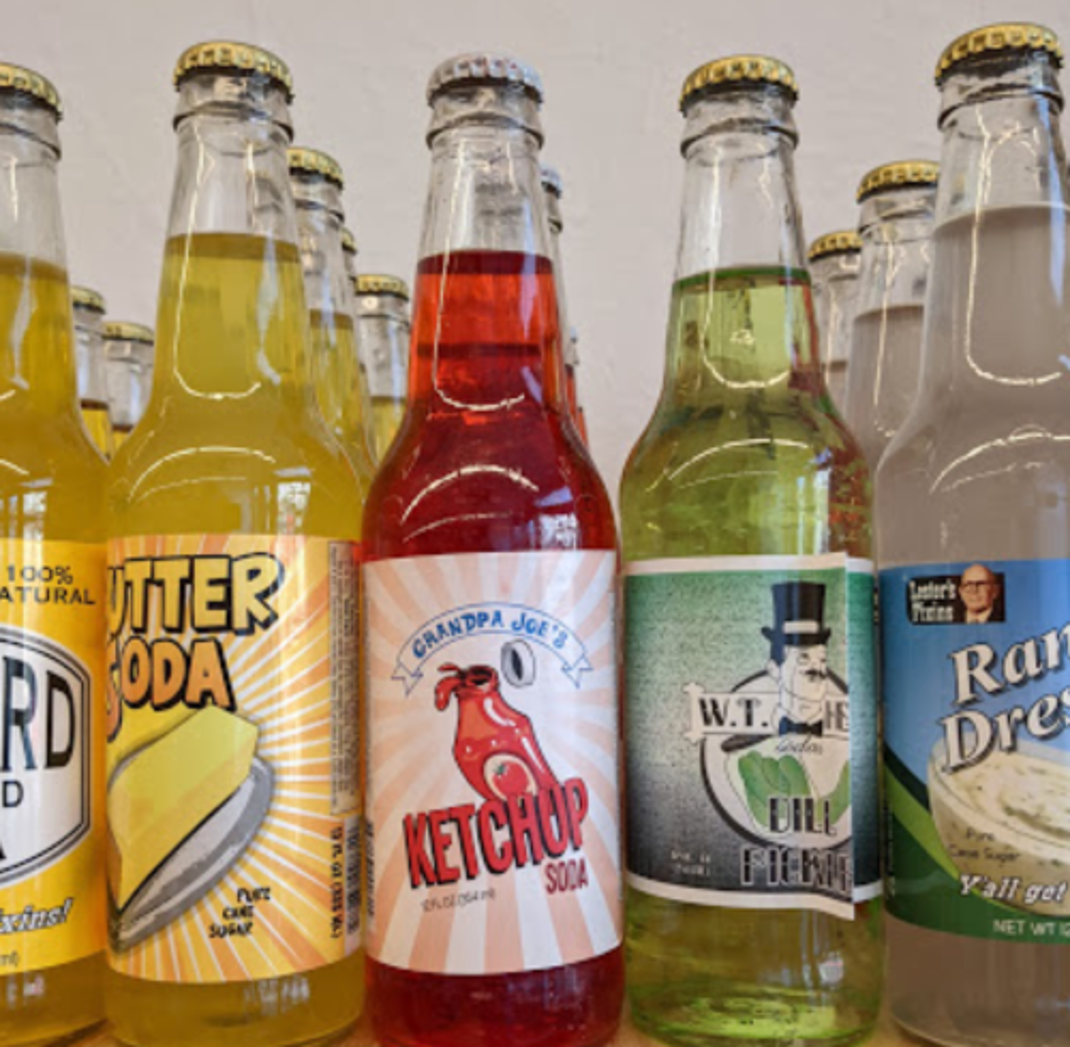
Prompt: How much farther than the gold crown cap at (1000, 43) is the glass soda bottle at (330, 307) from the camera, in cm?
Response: Approximately 10.0 centimeters.

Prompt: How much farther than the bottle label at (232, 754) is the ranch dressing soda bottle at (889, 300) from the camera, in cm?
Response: Approximately 11.1 centimeters.

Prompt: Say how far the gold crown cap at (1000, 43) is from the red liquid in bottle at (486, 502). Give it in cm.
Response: It comes to 17.3 centimeters.

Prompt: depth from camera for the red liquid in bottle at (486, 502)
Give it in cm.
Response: 41.7 centimeters, roughly.

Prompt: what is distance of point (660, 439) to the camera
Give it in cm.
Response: Roughly 44.5 centimeters.

